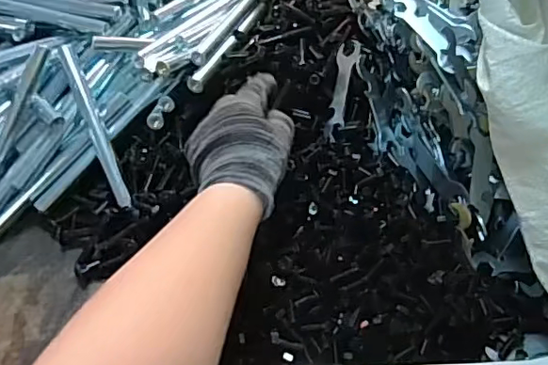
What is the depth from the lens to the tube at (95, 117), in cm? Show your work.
Edges: (62, 45), (127, 208)
Real span parallel to the image plane ≈ 16.6 cm
Span in the image = √((127 - 62)² + (208 - 45)²) = 175 px
Focal length ≈ 550 px
Depth = focal length × real span / span in the image = 550 × 16.6 / 175 = 52.2 cm
